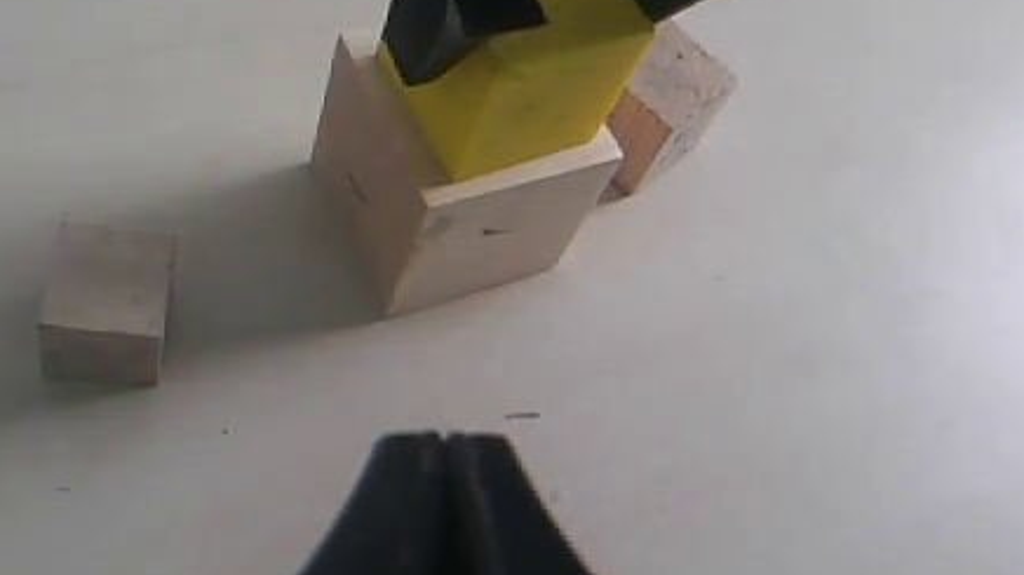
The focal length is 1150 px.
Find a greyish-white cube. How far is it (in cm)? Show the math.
Location: (104, 313)
Opposite edges: (95, 380), (115, 231)
Size in pixels = sqrt((115 - 95)^2 + (380 - 231)^2) = 150 px
True size ≈ 5.2 cm
Depth = focal length * true size / size in pixels = 1150 * 5.2 / 150 = 39.9 cm
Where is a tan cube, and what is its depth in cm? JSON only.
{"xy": [438, 240], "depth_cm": 40.2}
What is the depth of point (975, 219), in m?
0.543
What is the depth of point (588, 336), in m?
0.459
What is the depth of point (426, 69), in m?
0.345
